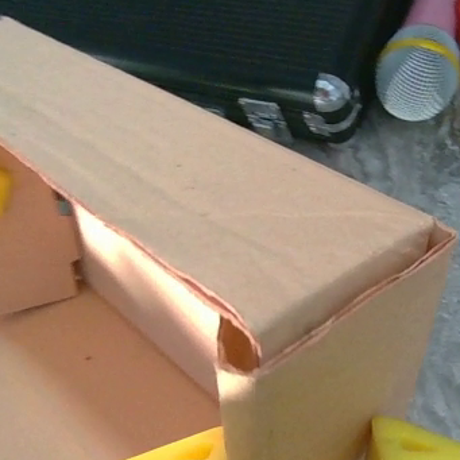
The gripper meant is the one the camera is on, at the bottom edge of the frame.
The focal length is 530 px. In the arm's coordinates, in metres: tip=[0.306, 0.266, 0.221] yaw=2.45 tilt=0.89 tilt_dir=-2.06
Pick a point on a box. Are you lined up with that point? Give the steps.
Box: pixel (181, 278)
Where the gripper would land if lowered vertically: (304, 448)
Error right in the image ≈ -0.006 m
Error up in the image ≈ 0.018 m
Image right, in the arm's axes = (cos(yaw), sin(yaw)) = (cos(2.45), sin(2.45)) = (-0.770, 0.638)
Image up, in the arm's axes = (-sin(yaw), cos(yaw)) = (-0.638, -0.770)
Move = error right × image right + error up × image up = -0.006 × (-0.770, 0.638) + 0.018 × (-0.638, -0.770) = (-0.007, -0.018) m
Goal = tip + move = (0.306, 0.266) + (-0.007, -0.018) = (0.299, 0.248) m
Length of the move = √((-0.007)² + (-0.018)²) = 0.019 m
Lined up (within 0.02 m)? 0.019 < 0.02, so yes
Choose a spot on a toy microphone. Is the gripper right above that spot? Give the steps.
Toy microphone: pixel (418, 76)
Where the gripper would land if lowered vertically: (304, 448)
Error right in the image ≈ 0.034 m
Error up in the image ≈ 0.208 m
Image right, in the arm's axes = (cos(yaw), sin(yaw)) = (cos(2.45), sin(2.45)) = (-0.770, 0.638)
Image up, in the arm's axes = (-sin(yaw), cos(yaw)) = (-0.638, -0.770)
Move = error right × image right + error up × image up = 0.034 × (-0.770, 0.638) + 0.208 × (-0.638, -0.770) = (-0.159, -0.138) m
Goal = tip + move = (0.306, 0.266) + (-0.159, -0.138) = (0.147, 0.128) m
Length of the move = √((-0.159)² + (-0.138)²) = 0.211 m
Lined up (within 0.02 m)? 0.211 ≥ 0.02, so no
